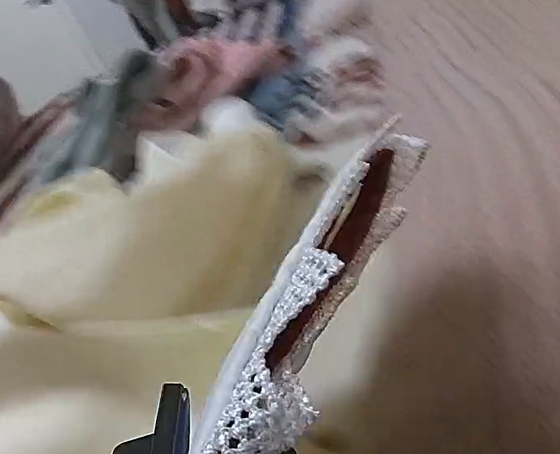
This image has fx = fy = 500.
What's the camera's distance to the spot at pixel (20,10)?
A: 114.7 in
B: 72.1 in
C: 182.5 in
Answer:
A
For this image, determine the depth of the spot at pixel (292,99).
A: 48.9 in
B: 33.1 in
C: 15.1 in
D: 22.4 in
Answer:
D
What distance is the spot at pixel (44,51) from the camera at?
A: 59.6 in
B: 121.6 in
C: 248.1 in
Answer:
B
